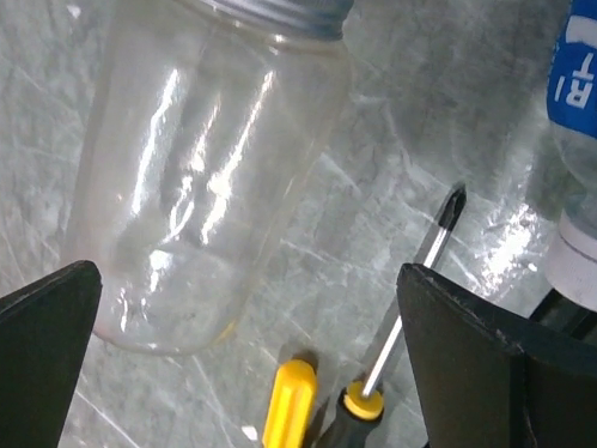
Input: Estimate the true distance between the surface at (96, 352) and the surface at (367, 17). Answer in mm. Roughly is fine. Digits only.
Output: 224
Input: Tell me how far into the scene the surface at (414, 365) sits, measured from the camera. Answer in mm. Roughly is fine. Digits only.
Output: 136
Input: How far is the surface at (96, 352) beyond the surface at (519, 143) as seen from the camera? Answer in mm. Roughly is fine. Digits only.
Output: 107
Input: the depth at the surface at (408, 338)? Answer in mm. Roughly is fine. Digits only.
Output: 141
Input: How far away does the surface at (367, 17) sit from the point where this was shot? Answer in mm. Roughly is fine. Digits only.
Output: 172
